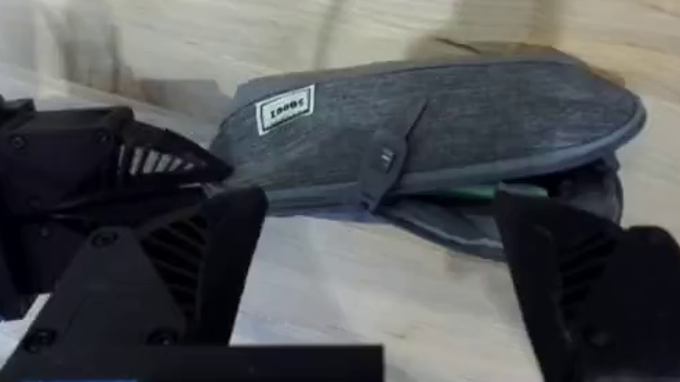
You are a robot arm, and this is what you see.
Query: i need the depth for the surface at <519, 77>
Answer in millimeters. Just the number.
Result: 248
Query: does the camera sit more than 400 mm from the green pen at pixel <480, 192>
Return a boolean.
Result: false
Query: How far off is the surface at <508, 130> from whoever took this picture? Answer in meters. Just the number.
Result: 0.231
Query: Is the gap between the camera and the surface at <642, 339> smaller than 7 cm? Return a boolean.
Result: false
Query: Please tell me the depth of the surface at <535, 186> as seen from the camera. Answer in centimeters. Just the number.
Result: 26.9
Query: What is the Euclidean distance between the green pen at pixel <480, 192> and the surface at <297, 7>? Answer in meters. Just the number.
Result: 0.156
